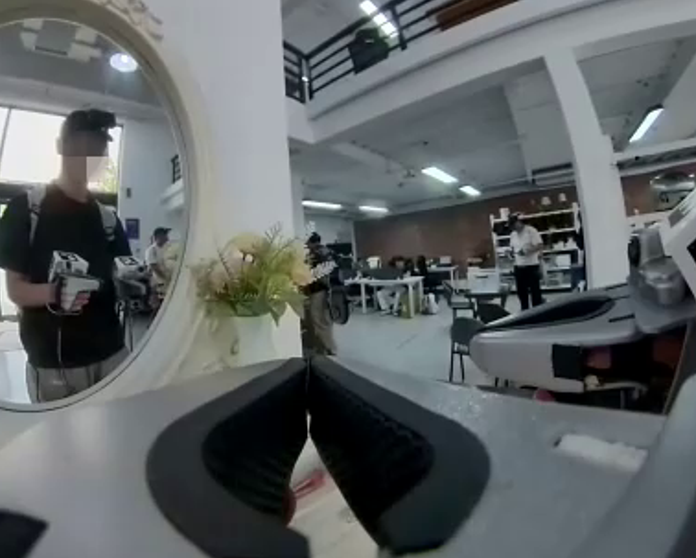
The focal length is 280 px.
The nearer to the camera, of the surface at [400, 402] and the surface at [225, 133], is the surface at [400, 402].
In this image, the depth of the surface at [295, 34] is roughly 3123 millimeters.
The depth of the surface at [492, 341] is 164 millimeters.
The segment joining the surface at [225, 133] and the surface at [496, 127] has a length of 3919 millimeters.
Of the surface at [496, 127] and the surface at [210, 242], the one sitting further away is the surface at [496, 127].
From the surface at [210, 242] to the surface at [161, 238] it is 74 millimeters.
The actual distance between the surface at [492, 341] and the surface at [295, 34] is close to 4825 millimeters.
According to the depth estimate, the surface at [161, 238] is 345 millimeters from the camera.
